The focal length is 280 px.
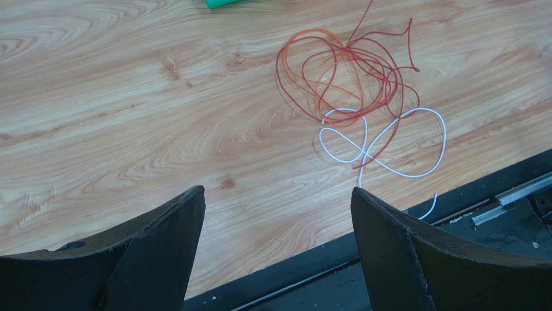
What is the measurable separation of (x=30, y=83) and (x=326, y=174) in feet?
1.291

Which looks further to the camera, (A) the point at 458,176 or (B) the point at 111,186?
(A) the point at 458,176

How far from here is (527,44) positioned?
463 millimetres

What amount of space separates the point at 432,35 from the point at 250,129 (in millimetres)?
326

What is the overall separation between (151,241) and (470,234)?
0.449 m

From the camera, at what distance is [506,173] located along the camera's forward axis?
42.4 centimetres

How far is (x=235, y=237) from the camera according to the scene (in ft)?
1.169

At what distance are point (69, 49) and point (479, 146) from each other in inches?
23.31

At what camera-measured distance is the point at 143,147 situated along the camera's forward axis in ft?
1.178

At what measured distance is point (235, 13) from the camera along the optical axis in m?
0.404

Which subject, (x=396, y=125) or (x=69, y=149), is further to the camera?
(x=396, y=125)

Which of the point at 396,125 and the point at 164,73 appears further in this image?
the point at 396,125

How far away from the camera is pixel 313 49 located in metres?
0.411

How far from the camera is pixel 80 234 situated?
334mm

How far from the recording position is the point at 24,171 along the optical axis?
1.106 feet

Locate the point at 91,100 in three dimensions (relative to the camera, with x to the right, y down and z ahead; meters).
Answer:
(-0.235, -0.070, 0.360)

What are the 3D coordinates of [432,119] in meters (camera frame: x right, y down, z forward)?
(0.234, -0.054, 0.418)
